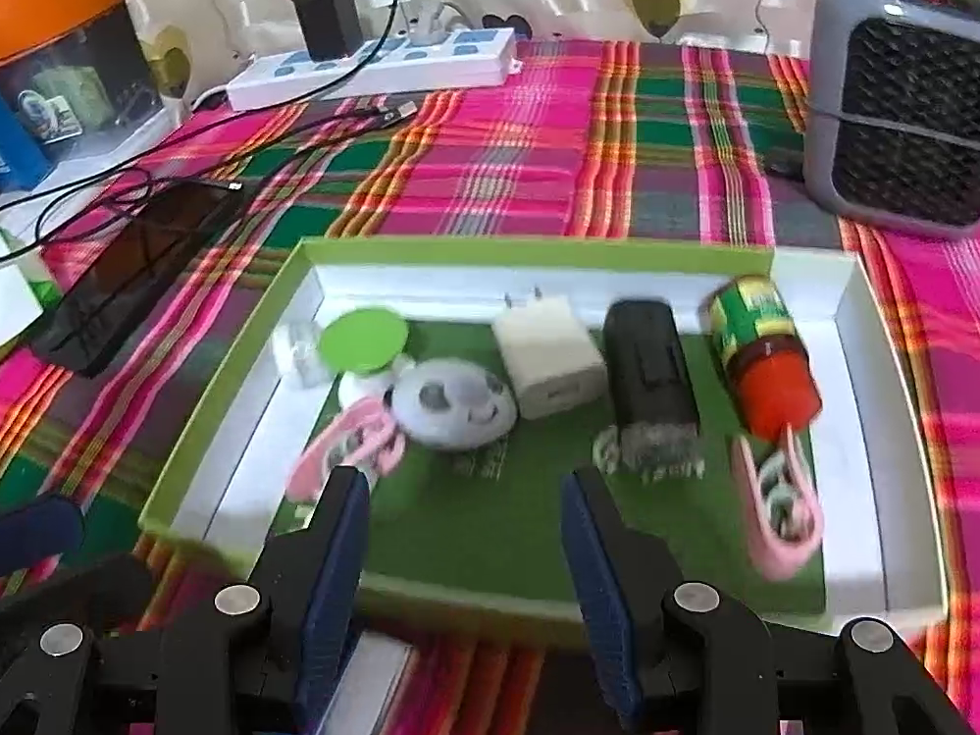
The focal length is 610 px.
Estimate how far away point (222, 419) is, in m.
0.21
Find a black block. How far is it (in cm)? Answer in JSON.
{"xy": [649, 376], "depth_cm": 19.1}
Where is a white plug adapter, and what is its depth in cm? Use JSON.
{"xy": [548, 354], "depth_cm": 20.9}
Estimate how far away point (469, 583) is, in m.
0.17
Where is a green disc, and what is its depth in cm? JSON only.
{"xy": [363, 343], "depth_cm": 21.3}
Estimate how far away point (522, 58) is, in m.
0.47
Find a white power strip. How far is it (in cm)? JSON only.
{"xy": [378, 72], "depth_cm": 44.4}
